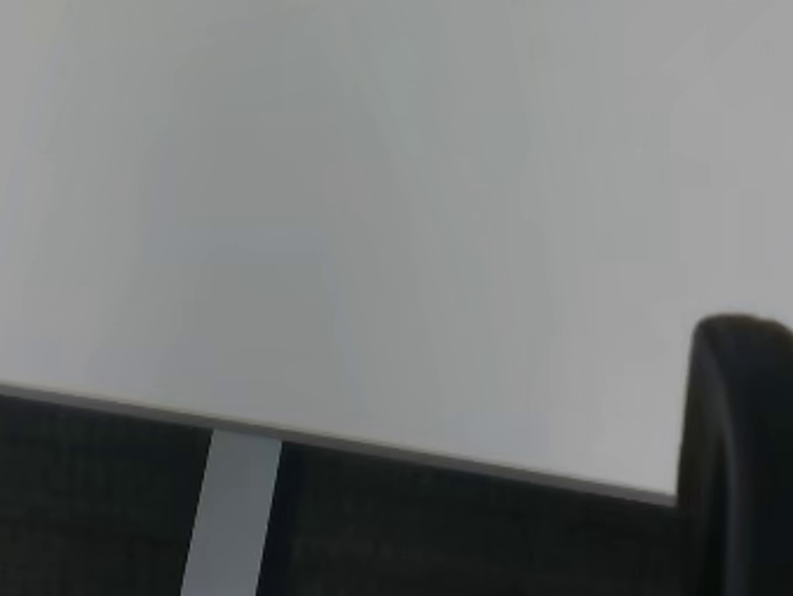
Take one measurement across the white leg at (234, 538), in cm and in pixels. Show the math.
Physical size ~ 5.5 cm
Opposite edges: (194, 531), (263, 543)
Size in the image = sqrt((263 - 194)**2 + (543 - 531)**2) = 70 px
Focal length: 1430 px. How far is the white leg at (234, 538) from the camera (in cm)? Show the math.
Distance = focal length * physical size / size in the image = 1430 * 5.5 / 70 = 112.4 cm
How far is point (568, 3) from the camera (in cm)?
54.3
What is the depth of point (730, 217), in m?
0.503
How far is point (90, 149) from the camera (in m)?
0.521
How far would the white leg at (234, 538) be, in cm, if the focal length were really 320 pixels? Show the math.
Distance = focal length * physical size / size in the image = 320 * 5.5 / 70 = 25.1 cm
